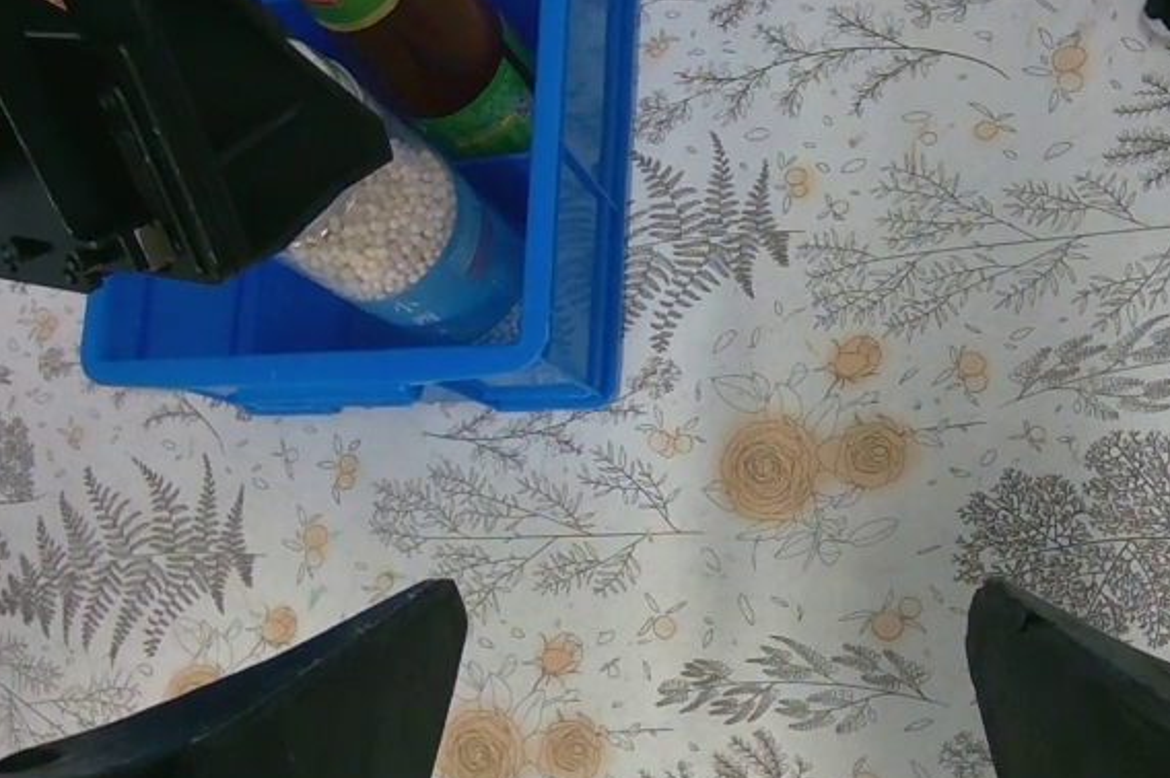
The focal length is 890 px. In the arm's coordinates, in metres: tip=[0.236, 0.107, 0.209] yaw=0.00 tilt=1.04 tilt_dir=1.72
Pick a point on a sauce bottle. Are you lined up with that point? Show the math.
Sauce bottle: at (425, 33)
Where the gripper would land if lowered straight down: (847, 610)
Error right in the picture ≈ -0.118 m
Error up in the picture ≈ 0.186 m
Picture right, in the arm's axes = (cos(yaw), sin(yaw)) = (cos(0.00), sin(0.00)) = (1.000, 0.000)
Picture up, in the arm's axes = (-sin(yaw), cos(yaw)) = (0.000, 1.000)
Move = error right * picture right + error up * picture up = -0.118 * (1.000, 0.000) + 0.186 * (0.000, 1.000) = (-0.118, 0.186) m
New position = tip + move = (0.236, 0.107) + (-0.118, 0.186) = (0.118, 0.293) m
Distance to move = sqrt((-0.118)^2 + 0.186^2) = 0.220 m
Lined up (within 0.02 m)? 0.220 >= 0.02, so no
